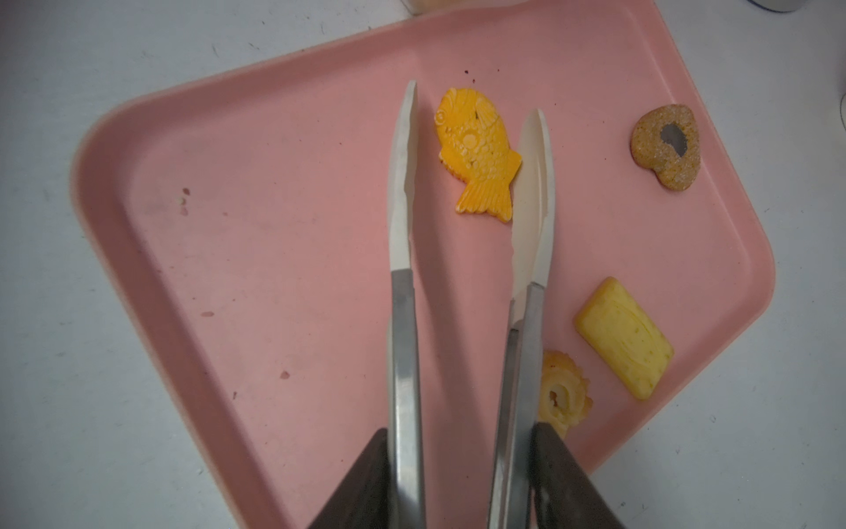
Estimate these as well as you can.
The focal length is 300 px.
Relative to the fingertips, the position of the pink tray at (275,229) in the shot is higher.
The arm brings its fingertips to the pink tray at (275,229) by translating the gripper 7.9 centimetres to the left, 4.6 centimetres up and 6.4 centimetres forward.
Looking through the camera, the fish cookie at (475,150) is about 14.6 centimetres away.
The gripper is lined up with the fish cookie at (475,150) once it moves 1.2 centimetres to the right and 7.4 centimetres up.
